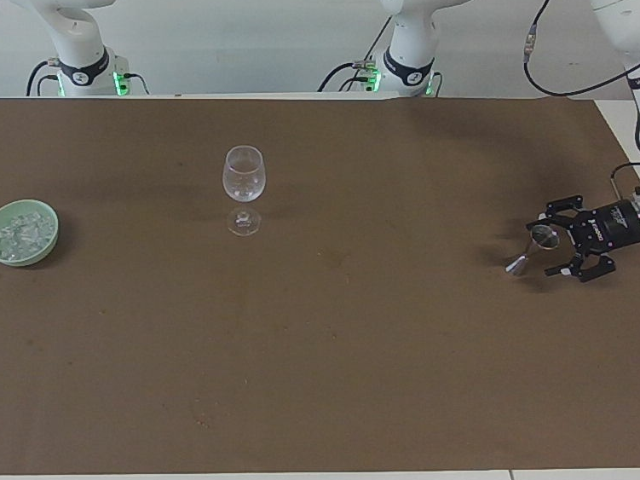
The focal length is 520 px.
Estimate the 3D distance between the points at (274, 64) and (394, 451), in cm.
146.2
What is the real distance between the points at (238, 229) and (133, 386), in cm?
34.8
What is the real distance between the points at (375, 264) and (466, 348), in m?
0.21
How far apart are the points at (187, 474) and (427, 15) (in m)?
1.02
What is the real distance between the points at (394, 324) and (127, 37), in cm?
138.7
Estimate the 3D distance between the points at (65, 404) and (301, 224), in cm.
52.8
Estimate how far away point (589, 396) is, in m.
0.86
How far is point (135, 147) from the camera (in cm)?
115.4
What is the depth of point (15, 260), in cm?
94.4
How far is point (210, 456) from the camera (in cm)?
79.5
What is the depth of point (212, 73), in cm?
198.3
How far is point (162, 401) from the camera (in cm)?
84.1
